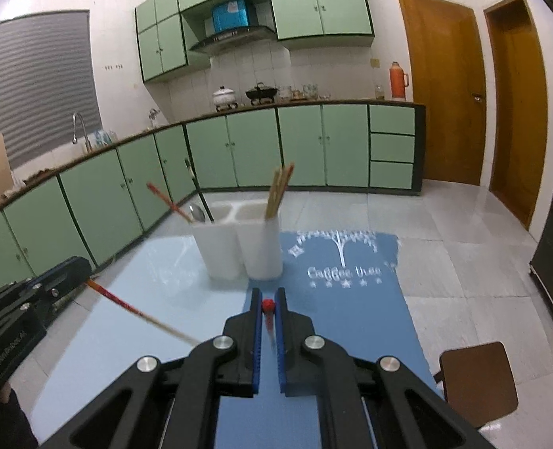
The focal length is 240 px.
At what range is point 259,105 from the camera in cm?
187.2

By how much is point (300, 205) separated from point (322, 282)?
150.5cm

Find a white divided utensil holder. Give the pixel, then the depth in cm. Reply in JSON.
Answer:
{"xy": [243, 250], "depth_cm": 39.6}

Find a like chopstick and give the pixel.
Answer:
(268, 305)

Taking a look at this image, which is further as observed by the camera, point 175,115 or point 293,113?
point 175,115

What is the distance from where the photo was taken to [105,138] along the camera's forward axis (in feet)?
5.640

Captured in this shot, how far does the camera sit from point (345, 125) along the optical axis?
67.91 inches

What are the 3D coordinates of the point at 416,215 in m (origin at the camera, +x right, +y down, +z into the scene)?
(1.015, -0.075, 1.550)

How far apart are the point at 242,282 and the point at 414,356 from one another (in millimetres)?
306

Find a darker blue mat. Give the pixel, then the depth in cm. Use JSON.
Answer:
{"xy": [346, 314], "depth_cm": 33.1}

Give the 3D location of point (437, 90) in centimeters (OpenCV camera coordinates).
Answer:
(157.4, -132.2, 170.6)

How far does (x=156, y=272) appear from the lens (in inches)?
18.35

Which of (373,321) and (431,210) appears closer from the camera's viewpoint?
(373,321)

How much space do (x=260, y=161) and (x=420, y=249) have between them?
1476 mm

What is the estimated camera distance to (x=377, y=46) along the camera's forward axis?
5.544 ft

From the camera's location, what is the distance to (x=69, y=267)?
4.64 inches

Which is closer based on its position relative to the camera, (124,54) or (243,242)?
(243,242)

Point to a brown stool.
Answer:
(477, 381)

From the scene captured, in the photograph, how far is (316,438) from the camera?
0.178 m

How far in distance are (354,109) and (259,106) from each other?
0.767 meters

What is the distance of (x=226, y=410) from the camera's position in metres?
0.215
